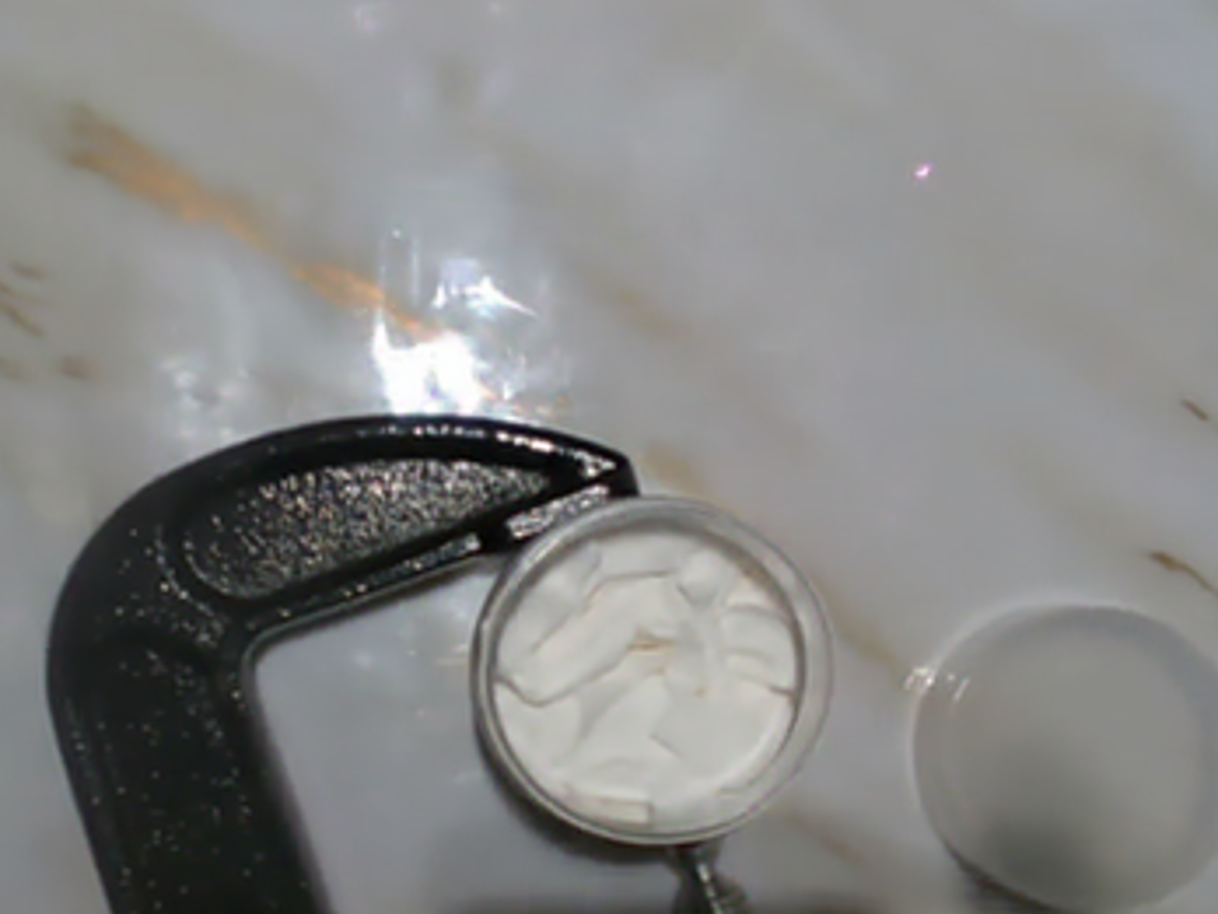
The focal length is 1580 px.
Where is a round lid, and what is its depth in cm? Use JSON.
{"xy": [1079, 730], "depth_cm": 35.2}
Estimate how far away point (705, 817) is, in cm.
29.7
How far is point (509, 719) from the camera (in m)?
0.30
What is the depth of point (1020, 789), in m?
0.35
